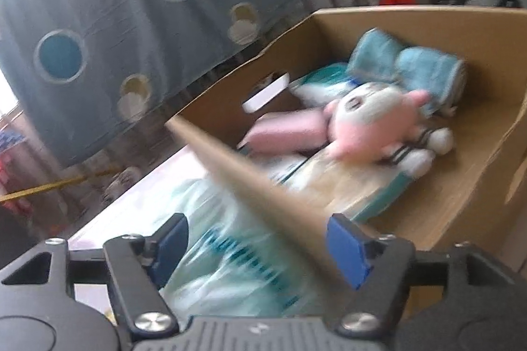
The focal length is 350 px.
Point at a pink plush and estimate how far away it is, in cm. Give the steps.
Location: (372, 120)
Edge pixels: (369, 162), (380, 84)
Span in pixels = √((380 − 369)² + (162 − 84)²) = 79 px
Actual span ≈ 8.4 cm
Distance from the camera = focal length × actual span / span in pixels = 350 × 8.4 / 79 = 37.2 cm
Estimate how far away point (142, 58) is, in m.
1.398
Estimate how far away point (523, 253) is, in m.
0.220
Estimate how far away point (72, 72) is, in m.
1.287
